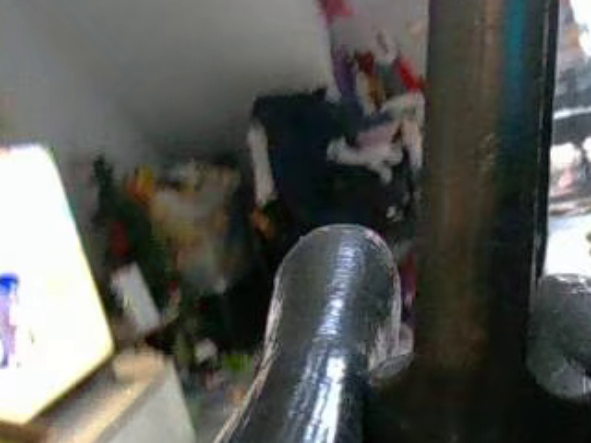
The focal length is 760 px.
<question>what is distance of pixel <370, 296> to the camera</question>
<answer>86 millimetres.</answer>
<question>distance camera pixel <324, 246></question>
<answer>About 98 millimetres from the camera.</answer>
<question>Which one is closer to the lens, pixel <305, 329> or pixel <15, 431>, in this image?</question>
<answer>Going with pixel <305, 329>.</answer>
